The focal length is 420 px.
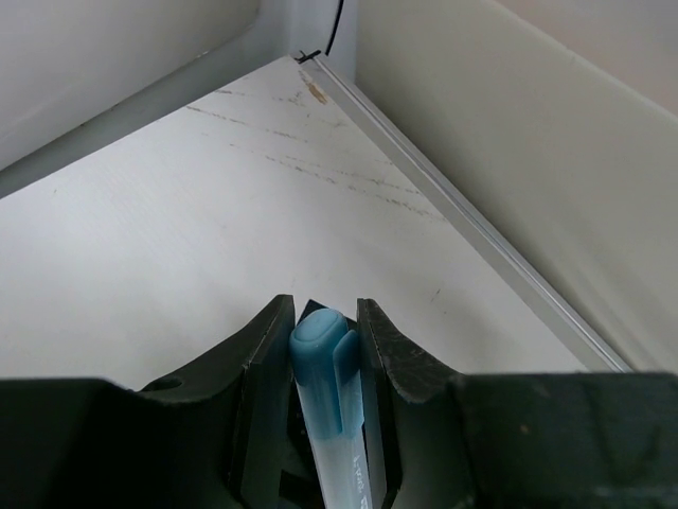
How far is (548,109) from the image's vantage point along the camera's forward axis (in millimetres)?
327

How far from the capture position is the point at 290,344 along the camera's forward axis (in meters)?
0.14

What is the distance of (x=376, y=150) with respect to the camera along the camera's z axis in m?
0.43

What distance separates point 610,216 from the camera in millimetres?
332

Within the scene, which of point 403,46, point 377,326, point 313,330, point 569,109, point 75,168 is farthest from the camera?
point 403,46

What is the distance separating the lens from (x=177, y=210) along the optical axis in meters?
0.36

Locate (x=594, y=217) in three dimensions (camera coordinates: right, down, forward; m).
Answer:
(0.213, -0.036, 0.346)

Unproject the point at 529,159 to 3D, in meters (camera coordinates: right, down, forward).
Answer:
(0.167, -0.090, 0.369)

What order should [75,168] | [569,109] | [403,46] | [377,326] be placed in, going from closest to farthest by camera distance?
[377,326] < [569,109] < [75,168] < [403,46]

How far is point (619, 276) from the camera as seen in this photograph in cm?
35.8

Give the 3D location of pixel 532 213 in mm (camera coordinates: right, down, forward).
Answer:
(185, -45, 401)

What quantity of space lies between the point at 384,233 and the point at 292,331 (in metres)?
0.27

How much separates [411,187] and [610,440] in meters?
0.40

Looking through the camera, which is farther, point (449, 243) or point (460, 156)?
point (460, 156)

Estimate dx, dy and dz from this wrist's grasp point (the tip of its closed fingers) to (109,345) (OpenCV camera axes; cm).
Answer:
(-17.1, 4.8, 16.4)

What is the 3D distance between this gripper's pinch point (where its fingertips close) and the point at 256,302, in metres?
0.21

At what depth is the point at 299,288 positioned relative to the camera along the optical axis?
360 millimetres

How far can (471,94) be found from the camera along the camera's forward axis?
1.254ft

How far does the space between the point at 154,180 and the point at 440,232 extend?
272 millimetres

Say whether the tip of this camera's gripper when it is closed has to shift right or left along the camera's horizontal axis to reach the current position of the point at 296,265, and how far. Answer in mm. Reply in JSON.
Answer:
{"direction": "left", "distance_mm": 35}

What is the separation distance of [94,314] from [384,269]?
24.1cm

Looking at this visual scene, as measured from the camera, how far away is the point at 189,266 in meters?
0.35

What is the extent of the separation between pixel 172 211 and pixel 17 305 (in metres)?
0.13

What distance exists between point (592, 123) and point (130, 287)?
377 millimetres

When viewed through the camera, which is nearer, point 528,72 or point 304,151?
point 528,72

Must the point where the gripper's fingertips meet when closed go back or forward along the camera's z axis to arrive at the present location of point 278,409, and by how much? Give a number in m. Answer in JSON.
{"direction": "back", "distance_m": 0.041}

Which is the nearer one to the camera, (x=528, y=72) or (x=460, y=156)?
(x=528, y=72)
